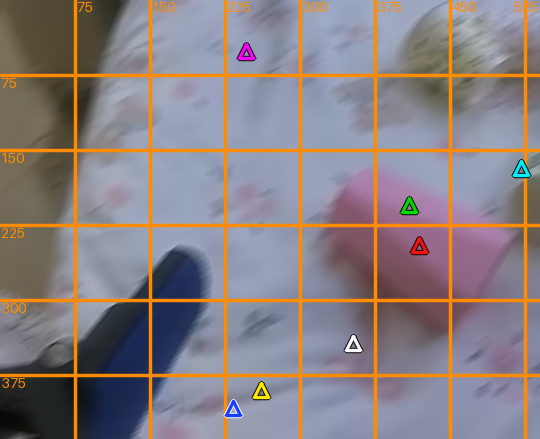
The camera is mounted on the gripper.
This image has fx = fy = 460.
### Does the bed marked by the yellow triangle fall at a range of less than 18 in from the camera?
yes

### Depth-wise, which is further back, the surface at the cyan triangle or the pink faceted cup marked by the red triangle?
the surface at the cyan triangle

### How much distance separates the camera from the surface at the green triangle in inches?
around 9.5 in

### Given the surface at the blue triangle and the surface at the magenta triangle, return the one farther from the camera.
the surface at the magenta triangle

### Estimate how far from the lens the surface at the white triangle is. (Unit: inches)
around 10.1 in

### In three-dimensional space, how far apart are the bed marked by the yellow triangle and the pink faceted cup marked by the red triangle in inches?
around 4.7 in

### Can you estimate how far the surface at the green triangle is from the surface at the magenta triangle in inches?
around 8.6 in

